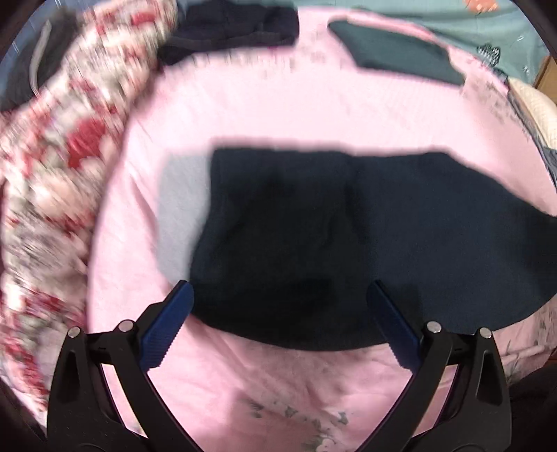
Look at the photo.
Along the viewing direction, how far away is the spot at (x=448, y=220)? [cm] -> 14.8 centimetres.
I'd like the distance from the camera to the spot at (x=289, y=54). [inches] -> 10.6 inches.
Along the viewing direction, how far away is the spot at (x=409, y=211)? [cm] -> 15.2 centimetres.
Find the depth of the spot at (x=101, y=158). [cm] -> 18.9 centimetres.
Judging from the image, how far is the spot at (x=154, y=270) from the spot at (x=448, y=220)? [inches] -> 10.5 inches.
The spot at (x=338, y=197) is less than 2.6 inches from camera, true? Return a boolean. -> False
